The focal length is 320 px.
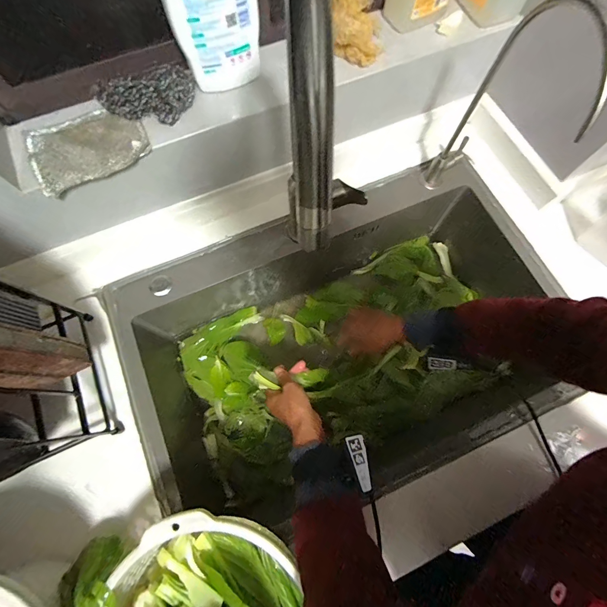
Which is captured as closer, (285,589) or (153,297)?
(285,589)

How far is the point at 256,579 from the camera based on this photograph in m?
0.374

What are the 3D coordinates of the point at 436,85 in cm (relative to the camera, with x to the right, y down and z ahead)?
(21.3, -34.9, 51.1)

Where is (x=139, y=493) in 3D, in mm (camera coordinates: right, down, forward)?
(-227, 263, 440)

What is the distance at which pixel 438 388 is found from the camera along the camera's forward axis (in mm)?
596

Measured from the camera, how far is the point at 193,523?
1.096ft

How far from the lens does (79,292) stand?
512 millimetres

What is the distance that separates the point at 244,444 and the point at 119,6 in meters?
0.633

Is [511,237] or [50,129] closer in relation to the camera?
[50,129]

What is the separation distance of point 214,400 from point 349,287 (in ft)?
1.124

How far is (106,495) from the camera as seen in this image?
42.8 centimetres

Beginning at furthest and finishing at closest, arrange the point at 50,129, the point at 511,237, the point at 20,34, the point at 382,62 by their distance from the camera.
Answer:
the point at 511,237, the point at 382,62, the point at 50,129, the point at 20,34

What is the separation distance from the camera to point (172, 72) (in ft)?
1.266

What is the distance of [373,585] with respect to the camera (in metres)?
0.314

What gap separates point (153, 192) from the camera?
1.613ft

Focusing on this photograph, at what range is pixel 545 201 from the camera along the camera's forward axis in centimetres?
53.2

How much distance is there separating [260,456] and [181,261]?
367 millimetres

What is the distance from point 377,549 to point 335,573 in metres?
0.053

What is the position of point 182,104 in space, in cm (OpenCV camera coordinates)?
(-15.2, -24.8, 39.8)

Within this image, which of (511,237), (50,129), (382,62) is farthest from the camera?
(511,237)

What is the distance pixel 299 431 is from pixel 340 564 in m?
0.137

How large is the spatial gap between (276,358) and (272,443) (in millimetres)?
154

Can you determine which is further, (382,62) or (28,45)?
(382,62)
